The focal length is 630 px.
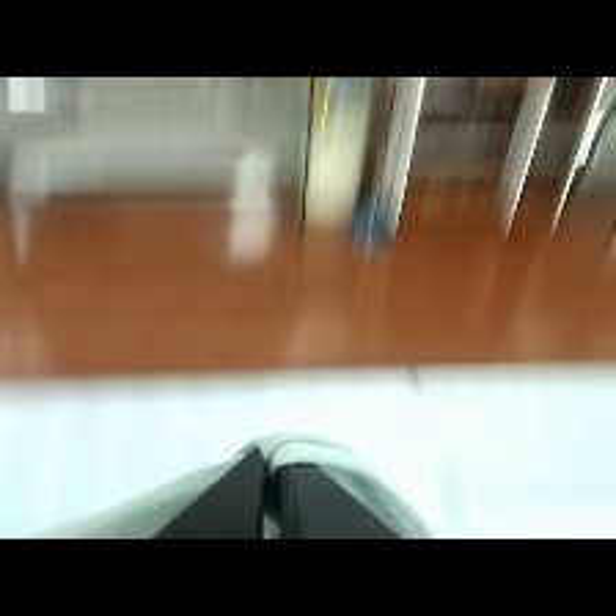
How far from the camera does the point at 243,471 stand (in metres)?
0.175

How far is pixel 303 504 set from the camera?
0.154m

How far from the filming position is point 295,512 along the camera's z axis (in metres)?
0.156

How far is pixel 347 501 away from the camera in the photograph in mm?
151

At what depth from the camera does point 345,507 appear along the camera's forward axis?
0.485ft

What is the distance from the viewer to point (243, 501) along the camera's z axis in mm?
152
